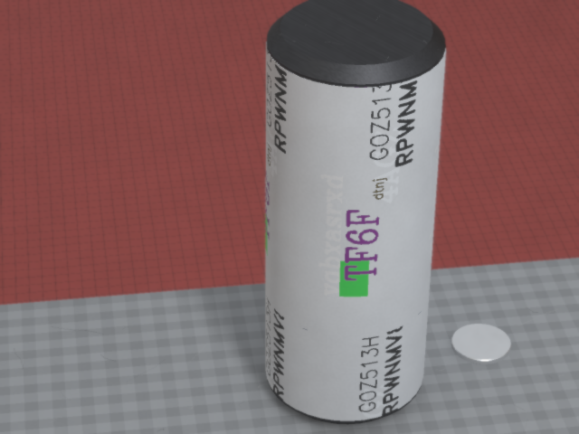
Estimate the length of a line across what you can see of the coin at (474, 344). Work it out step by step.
Real size ≈ 2.0 cm
Opposite edges: (451, 344), (510, 344)
Size in pixels = 510 − 451 = 59 px
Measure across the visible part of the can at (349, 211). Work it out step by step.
Real size ≈ 5.2 cm
Opposite edges: (266, 211), (435, 212)
Size in pixels = √((435 − 266)² + (212 − 211)²) = 169 px
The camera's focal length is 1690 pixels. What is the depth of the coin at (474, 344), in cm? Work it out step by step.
Distance from the camera = focal length × real size / size in pixels = 1690 × 2.0 / 59 = 57.3 cm
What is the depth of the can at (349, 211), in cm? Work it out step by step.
Distance from the camera = focal length × real size / size in pixels = 1690 × 5.2 / 169 = 52.0 cm
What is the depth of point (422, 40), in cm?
49.0
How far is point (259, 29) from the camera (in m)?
2.155
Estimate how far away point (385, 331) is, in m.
0.530
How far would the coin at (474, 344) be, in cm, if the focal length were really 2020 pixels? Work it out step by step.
Distance from the camera = focal length × real size / size in pixels = 2020 × 2.0 / 59 = 68.5 cm
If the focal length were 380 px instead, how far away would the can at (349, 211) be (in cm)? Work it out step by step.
Distance from the camera = focal length × real size / size in pixels = 380 × 5.2 / 169 = 11.7 cm
